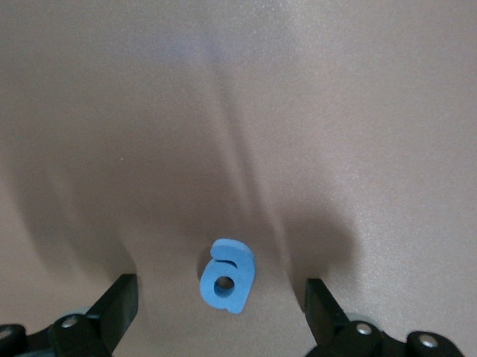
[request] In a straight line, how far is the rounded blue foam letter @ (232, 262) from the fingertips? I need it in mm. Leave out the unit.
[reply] 37
